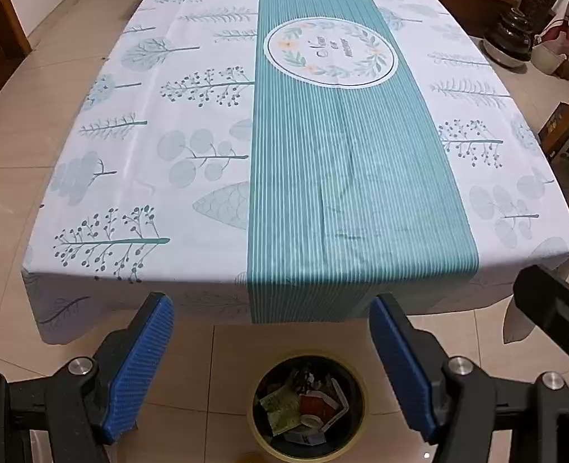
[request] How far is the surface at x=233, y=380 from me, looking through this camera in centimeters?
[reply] 91.2 cm.
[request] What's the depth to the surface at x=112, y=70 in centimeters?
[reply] 45.0 cm.
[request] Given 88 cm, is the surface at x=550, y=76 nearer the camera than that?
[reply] Nope.
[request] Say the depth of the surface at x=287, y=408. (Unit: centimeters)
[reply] 76.5 cm.
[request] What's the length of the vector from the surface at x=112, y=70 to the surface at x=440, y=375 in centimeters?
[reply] 56.3 cm.
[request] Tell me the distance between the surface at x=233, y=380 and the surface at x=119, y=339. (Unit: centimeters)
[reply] 91.9 cm.
